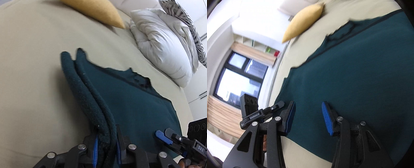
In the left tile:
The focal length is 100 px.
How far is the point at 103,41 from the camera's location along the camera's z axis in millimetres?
331

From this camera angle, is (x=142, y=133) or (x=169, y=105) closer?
(x=142, y=133)

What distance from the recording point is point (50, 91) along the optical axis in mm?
145

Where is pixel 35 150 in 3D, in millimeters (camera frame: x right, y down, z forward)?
(-89, 79, 89)

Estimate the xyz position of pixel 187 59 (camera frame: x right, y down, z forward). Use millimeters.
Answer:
(543, -185, 489)

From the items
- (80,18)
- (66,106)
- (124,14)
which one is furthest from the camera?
(124,14)

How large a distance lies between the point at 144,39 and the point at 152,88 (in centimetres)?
38.3

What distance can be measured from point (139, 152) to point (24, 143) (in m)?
0.133

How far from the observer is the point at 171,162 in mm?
44

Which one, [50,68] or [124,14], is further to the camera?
[124,14]

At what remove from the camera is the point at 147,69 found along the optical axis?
0.425m

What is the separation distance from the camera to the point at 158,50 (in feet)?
1.466

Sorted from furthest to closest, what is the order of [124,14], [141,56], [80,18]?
[124,14], [141,56], [80,18]

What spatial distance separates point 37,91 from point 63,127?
0.068m

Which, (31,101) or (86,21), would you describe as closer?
(31,101)

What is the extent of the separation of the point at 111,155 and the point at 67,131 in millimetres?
76

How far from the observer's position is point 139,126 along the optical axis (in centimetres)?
20.0

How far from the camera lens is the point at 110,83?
0.222 meters

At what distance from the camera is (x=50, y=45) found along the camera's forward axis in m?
0.193

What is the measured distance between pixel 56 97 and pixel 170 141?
0.857ft

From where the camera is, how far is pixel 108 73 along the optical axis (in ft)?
0.778

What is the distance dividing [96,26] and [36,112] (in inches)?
15.01

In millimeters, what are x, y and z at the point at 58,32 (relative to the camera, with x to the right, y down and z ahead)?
(-117, -141, 231)
